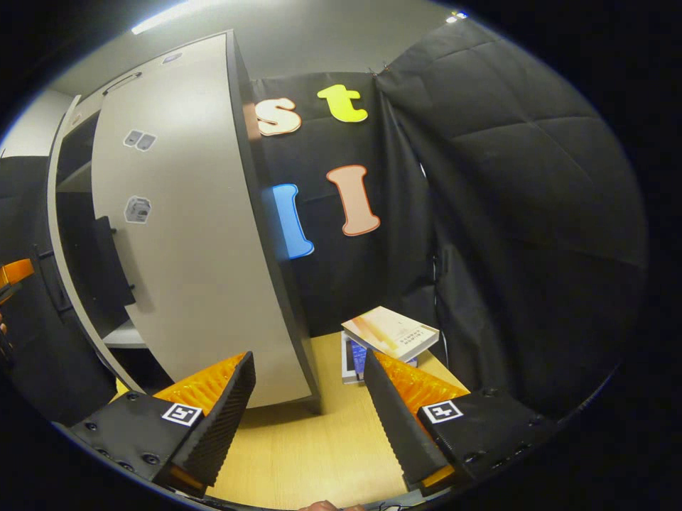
Prompt: Depth of the spot at (366, 293) from the viewer?
Response: 91.1 cm.

Prompt: Depth of the shelf at (126, 335) from the viewer?
Response: 30.9 cm.

Prompt: Depth of the spot at (502, 283) from the viewer?
Response: 61.5 cm.

Prompt: Depth of the spot at (434, 229) from the viewer?
Response: 89.9 cm.

Prompt: Depth of the spot at (190, 252) from the viewer?
Response: 24.3 cm.

Prompt: Depth of the spot at (371, 199) from the viewer?
Response: 87.0 cm.

